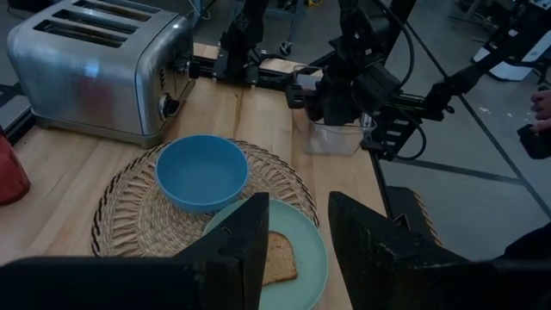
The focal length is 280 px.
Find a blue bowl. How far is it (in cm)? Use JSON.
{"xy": [201, 170], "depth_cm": 51.6}
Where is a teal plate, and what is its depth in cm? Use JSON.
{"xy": [295, 294], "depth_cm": 41.2}
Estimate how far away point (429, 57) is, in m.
3.526
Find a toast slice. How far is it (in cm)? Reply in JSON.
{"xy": [280, 269], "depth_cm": 42.9}
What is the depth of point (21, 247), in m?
0.392
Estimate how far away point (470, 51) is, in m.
4.097
